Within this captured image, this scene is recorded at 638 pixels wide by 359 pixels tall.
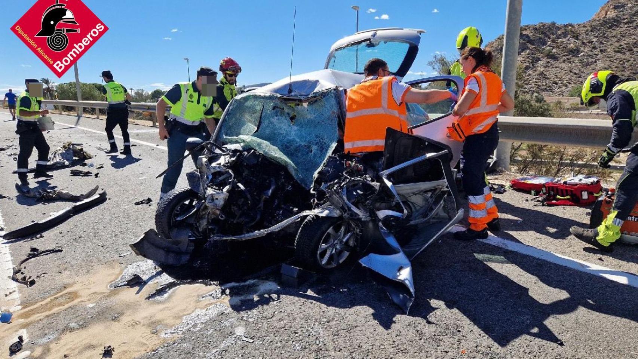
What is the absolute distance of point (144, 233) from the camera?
3.98 meters

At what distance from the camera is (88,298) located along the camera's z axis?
339 cm

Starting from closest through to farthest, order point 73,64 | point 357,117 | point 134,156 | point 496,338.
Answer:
point 496,338 → point 357,117 → point 134,156 → point 73,64

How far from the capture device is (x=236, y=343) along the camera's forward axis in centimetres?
260

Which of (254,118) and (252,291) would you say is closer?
(252,291)

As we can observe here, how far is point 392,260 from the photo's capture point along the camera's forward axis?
3.22 metres

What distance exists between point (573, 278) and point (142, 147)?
986 centimetres

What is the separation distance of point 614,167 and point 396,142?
477 centimetres

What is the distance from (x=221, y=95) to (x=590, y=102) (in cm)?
435

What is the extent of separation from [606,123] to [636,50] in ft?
143

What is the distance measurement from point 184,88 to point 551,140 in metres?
4.86

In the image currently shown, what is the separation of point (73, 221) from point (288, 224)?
350 cm

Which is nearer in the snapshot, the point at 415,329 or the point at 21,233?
the point at 415,329

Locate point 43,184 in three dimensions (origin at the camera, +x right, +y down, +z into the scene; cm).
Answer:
(-484, 10, 759)

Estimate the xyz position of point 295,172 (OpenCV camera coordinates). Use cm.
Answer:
(-22, -6, 395)

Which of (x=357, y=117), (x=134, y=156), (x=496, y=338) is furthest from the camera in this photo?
(x=134, y=156)

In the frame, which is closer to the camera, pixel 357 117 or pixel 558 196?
pixel 357 117

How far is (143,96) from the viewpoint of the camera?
4716cm

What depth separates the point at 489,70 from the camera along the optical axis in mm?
4016

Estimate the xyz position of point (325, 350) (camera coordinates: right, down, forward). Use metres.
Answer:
(0.04, 0.98, 2.47)

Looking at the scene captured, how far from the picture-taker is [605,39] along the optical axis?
4353 cm

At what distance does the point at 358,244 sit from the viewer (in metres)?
3.63

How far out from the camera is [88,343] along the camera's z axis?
276 centimetres
